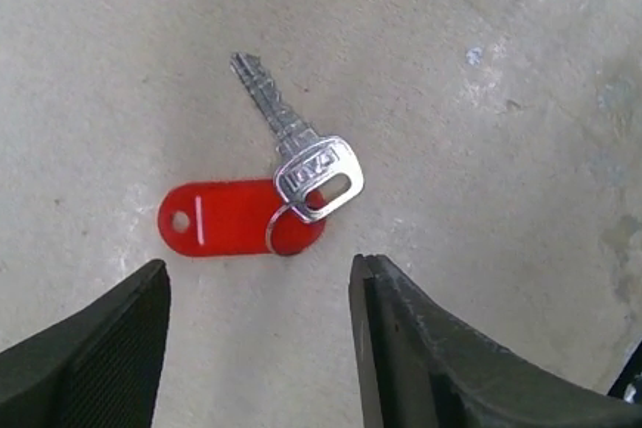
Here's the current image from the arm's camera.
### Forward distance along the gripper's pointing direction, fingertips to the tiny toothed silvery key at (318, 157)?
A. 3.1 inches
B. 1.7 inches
B. 1.7 inches

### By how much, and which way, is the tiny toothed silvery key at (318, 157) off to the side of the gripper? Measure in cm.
1.2 centimetres to the right

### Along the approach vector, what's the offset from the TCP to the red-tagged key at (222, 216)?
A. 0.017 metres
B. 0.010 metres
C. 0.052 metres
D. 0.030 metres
D. 0.030 metres

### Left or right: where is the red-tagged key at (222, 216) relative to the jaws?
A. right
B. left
B. left

